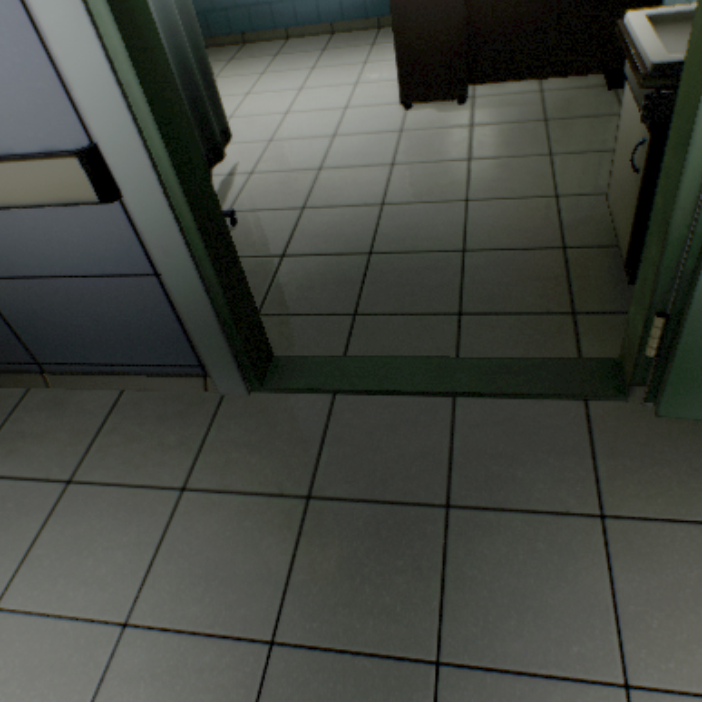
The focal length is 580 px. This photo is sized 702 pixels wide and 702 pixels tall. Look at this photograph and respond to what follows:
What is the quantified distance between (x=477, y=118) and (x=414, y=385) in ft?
8.49

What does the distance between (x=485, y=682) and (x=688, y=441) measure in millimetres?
1096

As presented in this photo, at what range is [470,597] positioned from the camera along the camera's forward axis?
1773 mm

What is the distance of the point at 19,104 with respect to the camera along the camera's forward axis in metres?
1.76

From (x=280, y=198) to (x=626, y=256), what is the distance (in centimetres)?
214

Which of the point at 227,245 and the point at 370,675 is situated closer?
the point at 370,675

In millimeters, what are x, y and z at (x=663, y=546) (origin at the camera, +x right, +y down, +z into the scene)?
(967, 605, 1783)

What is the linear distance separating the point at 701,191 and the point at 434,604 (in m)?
1.41

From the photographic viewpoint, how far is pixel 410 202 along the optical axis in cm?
346

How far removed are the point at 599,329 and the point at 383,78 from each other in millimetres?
3442

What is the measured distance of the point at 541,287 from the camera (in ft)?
8.94

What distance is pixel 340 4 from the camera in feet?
19.4

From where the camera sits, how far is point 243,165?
417 cm

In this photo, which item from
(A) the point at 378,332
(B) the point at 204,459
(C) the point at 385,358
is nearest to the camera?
(B) the point at 204,459

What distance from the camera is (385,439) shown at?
7.37ft

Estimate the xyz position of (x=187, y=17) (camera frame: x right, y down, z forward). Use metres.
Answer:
(-0.97, -2.00, 3.47)

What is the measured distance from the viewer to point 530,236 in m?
3.02

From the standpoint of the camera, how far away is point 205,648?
180cm

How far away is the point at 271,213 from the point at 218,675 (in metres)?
2.63

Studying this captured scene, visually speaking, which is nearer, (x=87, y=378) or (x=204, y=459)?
(x=204, y=459)

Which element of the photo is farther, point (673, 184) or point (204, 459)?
point (204, 459)

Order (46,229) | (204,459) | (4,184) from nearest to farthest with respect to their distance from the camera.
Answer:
(4,184) < (46,229) < (204,459)

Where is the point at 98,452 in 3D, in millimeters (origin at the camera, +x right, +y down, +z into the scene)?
(-1045, 420, 2442)
